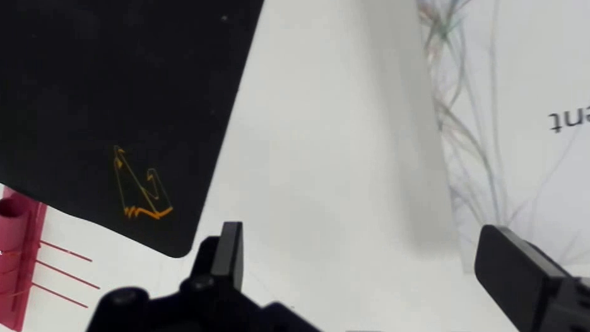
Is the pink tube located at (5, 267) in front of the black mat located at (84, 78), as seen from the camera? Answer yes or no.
No.

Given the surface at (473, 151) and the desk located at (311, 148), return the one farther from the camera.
The desk located at (311, 148).

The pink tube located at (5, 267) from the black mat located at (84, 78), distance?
20.8 cm.

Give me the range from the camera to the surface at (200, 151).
31.2 cm.

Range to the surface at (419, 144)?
27.7 cm.

